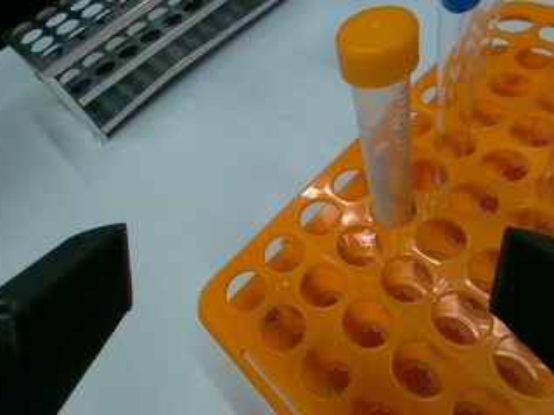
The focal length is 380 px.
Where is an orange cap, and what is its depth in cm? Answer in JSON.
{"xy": [378, 38], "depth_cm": 9.2}
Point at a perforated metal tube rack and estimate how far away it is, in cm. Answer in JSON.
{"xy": [104, 54], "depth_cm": 30.8}
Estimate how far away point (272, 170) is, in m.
0.25
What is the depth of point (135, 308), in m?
0.22
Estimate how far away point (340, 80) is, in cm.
28.4
